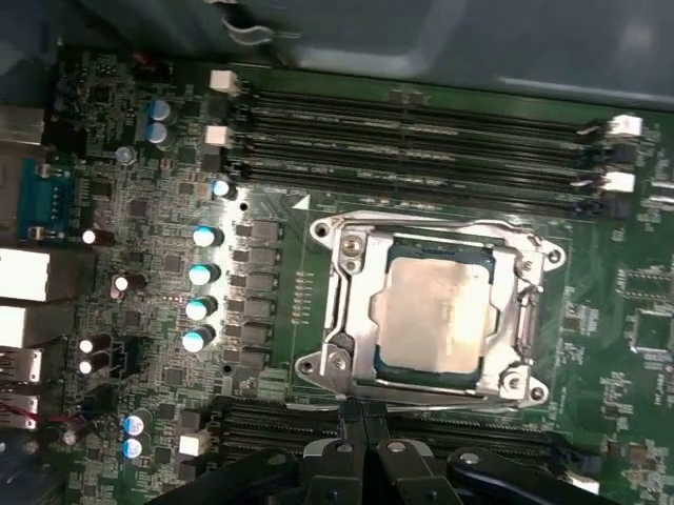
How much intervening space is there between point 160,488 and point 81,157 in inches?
5.47

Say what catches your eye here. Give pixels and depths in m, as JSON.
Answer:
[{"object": "cpu cover", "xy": [350, 305], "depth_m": 0.163}]

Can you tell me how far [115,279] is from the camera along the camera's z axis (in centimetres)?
15.8

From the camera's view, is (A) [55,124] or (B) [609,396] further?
(B) [609,396]

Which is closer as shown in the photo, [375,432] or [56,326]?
[375,432]

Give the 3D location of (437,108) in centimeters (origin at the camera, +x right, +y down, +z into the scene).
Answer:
(4.1, -5.9, 16.5)

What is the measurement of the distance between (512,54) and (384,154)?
5.5 centimetres

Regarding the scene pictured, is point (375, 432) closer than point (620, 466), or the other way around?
point (375, 432)

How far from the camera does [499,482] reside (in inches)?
3.79

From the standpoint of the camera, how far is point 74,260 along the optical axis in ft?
0.506

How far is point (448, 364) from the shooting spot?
0.161 metres

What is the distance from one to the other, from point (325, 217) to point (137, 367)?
98mm

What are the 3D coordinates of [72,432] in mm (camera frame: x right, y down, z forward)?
(-101, 68, 159)

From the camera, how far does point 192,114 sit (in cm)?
16.7

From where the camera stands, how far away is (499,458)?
0.103 meters

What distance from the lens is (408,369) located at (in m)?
0.165

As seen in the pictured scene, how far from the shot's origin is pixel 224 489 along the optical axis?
92 mm

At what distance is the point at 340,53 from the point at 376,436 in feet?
0.446
